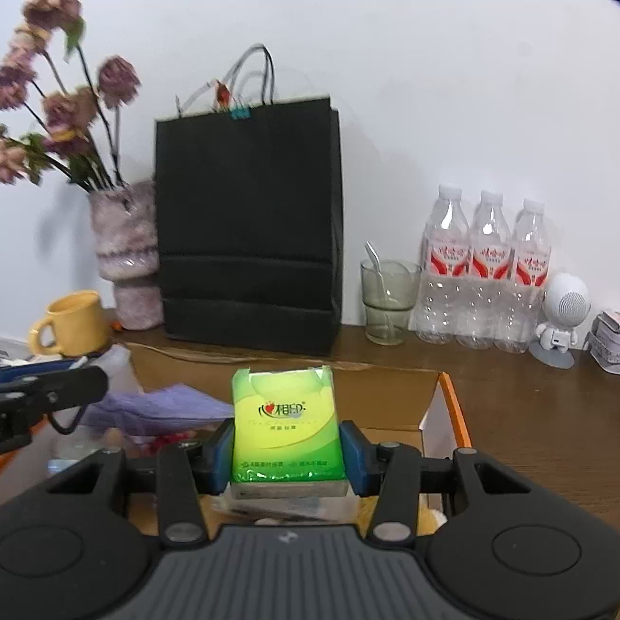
How wide should I open the fingers to get around the green tissue pack? [mm] -> 41 millimeters
